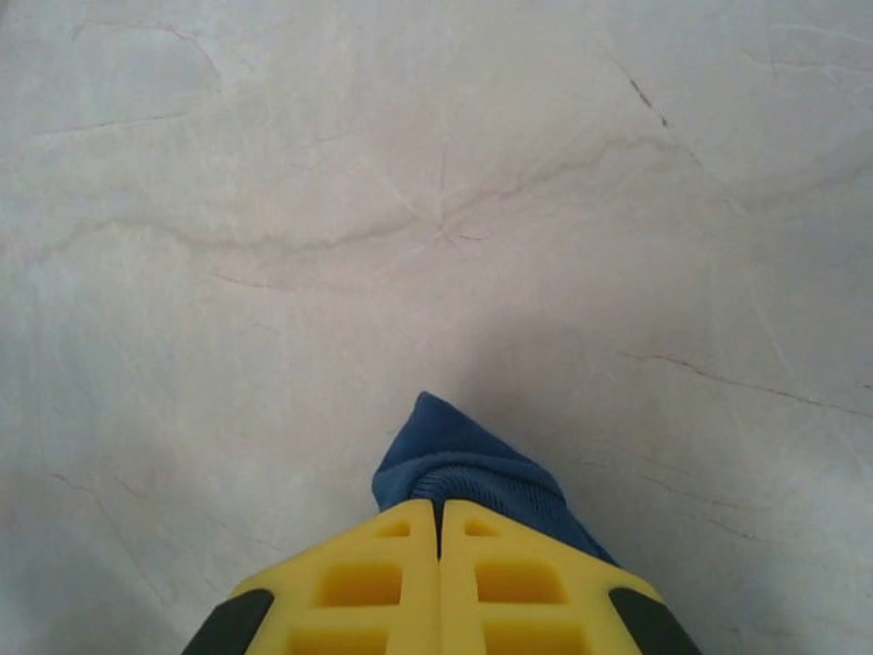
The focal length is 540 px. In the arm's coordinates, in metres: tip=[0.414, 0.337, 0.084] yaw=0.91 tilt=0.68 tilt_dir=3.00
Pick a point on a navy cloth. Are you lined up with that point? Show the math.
Navy cloth: pixel (516, 490)
Spot straight below the gripper: (522, 476)
Offset right in the image: about 0.007 m
Offset up in the image: about 0.001 m
Image right, in the arm's axes = (cos(yaw), sin(yaw)) = (cos(0.91), sin(0.91)) = (0.614, 0.790)
Image up, in the arm's axes = (-sin(yaw), cos(yaw)) = (-0.790, 0.614)
Move = offset right * image right + offset up * image up = 0.007 * (0.614, 0.790) + 0.001 * (-0.790, 0.614) = (0.004, 0.006) m
Goal = tip + move = (0.414, 0.337) + (0.004, 0.006) = (0.418, 0.343) m
Distance to move = sqrt(0.004^2 + 0.006^2) = 0.007 m
Lined up (within 0.02 m)? 0.007 < 0.02, so yes
